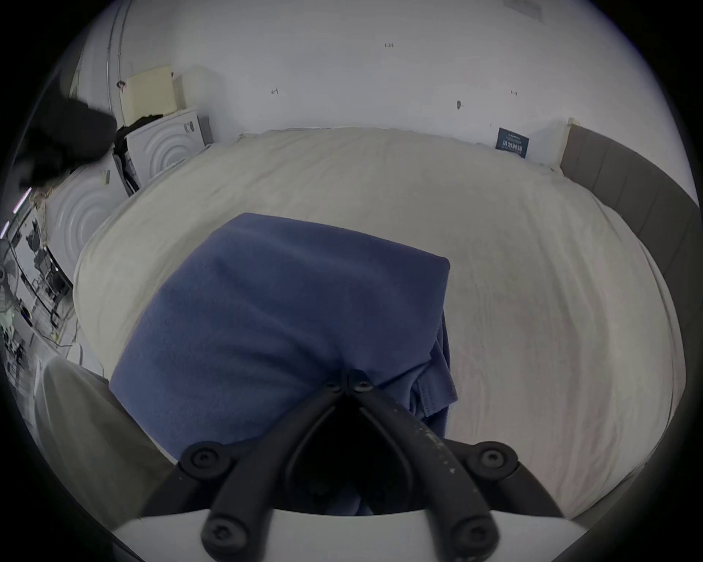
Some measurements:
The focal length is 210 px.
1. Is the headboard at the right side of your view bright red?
No, the headboard is grey.
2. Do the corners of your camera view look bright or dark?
Dark, with black fisheye vignetting
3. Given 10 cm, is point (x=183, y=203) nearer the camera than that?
No.
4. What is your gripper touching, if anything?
Blue folded fabric
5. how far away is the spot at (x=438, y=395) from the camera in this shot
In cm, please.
10
